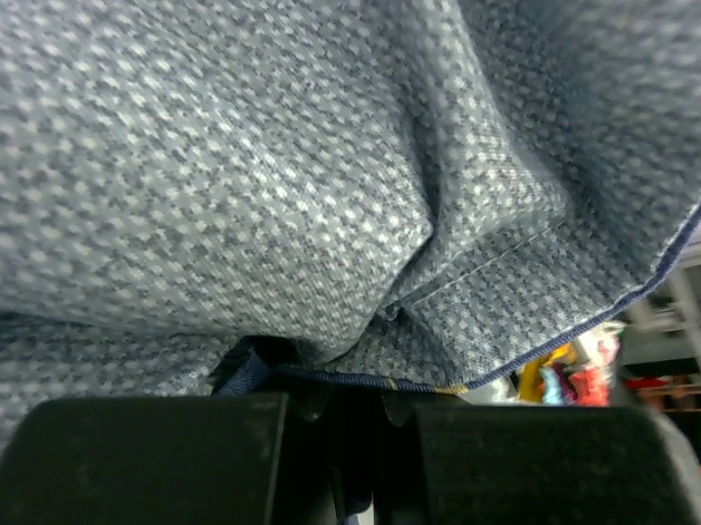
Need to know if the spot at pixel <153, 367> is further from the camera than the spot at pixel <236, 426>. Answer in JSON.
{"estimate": true}
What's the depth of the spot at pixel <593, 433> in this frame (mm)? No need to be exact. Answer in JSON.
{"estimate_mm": 32}
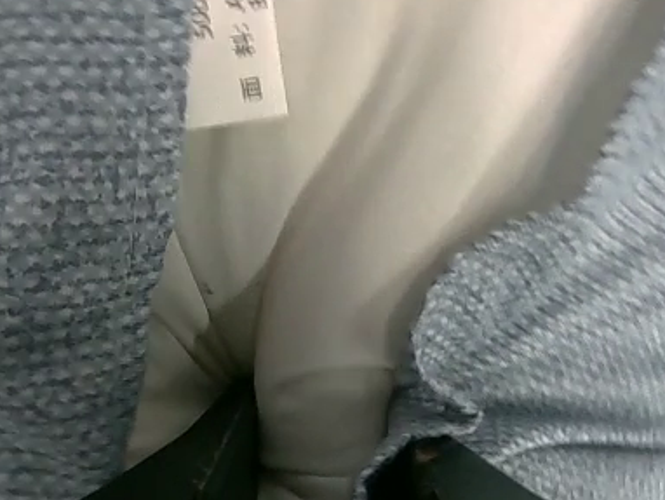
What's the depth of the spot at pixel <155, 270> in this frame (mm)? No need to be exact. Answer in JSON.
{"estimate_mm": 114}
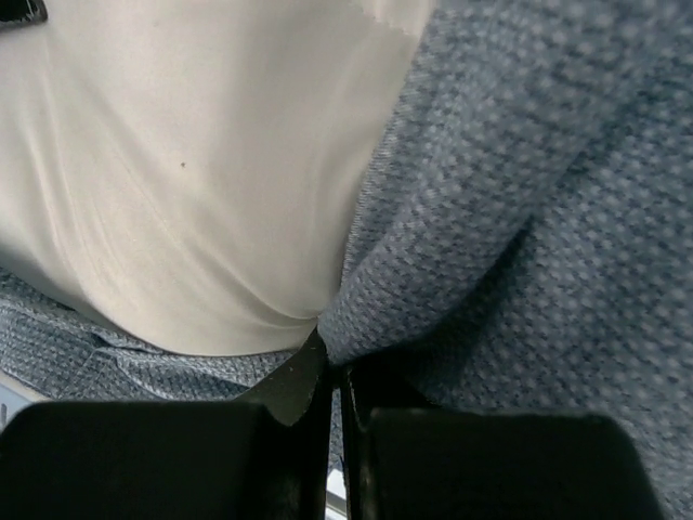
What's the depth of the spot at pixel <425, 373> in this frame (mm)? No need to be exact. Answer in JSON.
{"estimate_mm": 107}
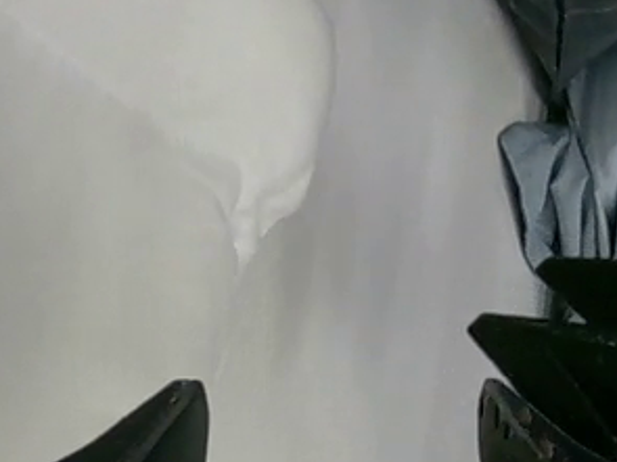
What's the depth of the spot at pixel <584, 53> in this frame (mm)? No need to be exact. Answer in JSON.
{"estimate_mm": 638}
